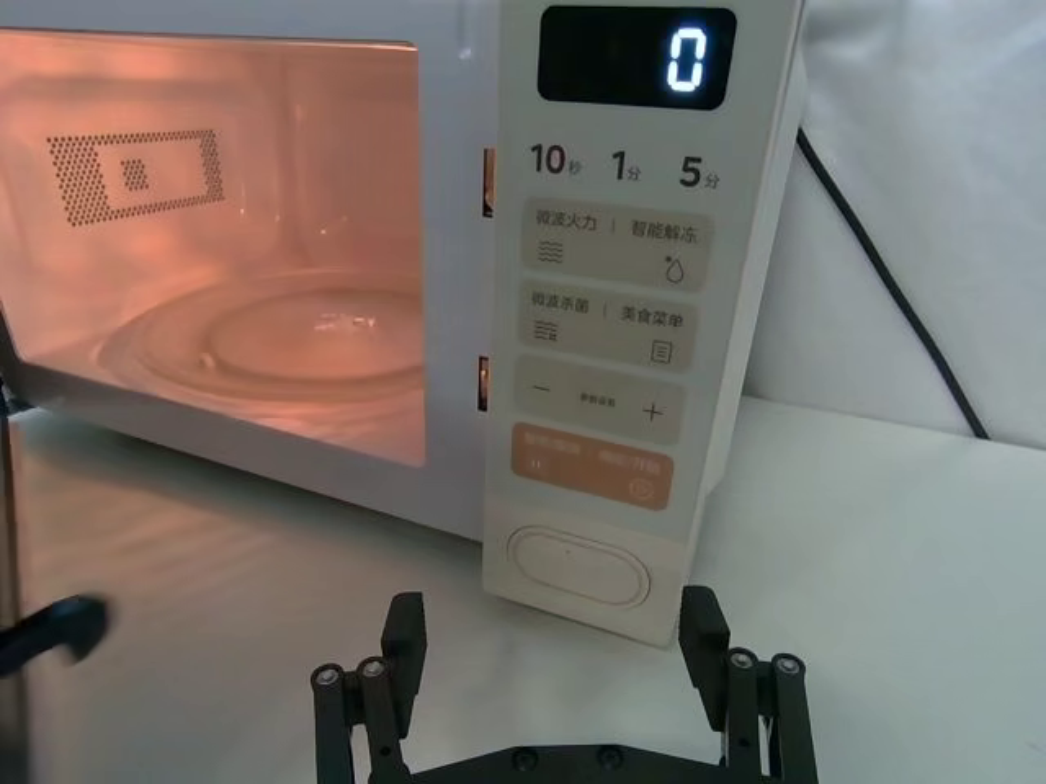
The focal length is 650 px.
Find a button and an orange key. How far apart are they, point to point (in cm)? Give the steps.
Button: at (576, 569), depth: about 25.0 cm
Orange key: at (594, 469), depth: about 22.8 cm
Gap in the image plane: about 4.2 cm
Depth gap = 25.0 - 22.8 = 2.2 cm
Straight-line distance = sqrt(gap in the image plane^2 + depth gap^2) = sqrt(4.2^2 + 2.2^2) = 4.7 cm
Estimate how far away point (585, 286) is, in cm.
20.2
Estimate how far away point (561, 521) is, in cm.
24.3
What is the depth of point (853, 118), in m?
0.40
